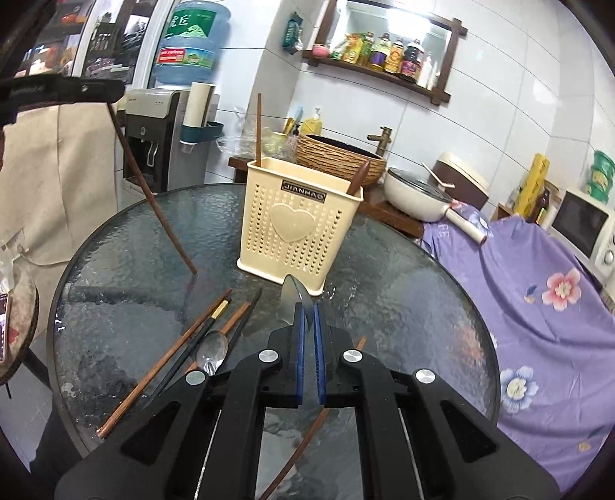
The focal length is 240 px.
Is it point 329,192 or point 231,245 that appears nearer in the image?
point 329,192

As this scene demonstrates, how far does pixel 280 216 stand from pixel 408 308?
26.2 cm

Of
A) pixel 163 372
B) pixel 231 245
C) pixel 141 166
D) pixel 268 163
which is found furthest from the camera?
pixel 141 166

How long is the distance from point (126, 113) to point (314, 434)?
1.180m

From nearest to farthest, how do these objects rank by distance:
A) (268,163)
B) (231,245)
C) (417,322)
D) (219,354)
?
(219,354), (268,163), (417,322), (231,245)

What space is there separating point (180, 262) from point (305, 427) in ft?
0.911

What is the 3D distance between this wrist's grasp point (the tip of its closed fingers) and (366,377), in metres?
0.064

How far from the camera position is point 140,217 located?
0.378 m

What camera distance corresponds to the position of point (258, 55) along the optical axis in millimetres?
702

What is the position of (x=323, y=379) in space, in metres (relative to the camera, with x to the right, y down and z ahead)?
(0.006, 0.046, 0.074)

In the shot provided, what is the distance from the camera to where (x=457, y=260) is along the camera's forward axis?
2.259 ft

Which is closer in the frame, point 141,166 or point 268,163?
point 268,163

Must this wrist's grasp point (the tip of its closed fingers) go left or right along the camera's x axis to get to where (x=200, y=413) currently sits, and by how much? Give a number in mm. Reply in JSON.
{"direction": "left", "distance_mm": 33}

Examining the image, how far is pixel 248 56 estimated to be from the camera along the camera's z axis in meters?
0.711

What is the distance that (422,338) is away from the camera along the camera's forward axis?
0.315 meters

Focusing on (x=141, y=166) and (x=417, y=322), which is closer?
(x=417, y=322)

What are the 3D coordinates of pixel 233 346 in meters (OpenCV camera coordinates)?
(-0.081, 0.108, 0.234)

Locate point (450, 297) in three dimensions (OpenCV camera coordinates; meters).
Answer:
(0.307, 0.105, 0.432)

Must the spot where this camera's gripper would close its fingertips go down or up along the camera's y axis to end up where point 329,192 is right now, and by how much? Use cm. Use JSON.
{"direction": "up", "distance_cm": 9.9}

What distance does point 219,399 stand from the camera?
0.209 ft

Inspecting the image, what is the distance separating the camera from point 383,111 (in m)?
1.013

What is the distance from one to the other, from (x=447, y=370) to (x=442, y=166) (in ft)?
2.969

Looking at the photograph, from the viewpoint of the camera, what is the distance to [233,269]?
1.121 ft

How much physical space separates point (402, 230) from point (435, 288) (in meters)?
0.399

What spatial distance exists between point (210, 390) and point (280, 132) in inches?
52.00

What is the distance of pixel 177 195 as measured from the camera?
0.487m

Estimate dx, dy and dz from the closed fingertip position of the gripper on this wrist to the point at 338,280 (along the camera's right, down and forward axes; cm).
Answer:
(5.0, 1.7, 25.8)
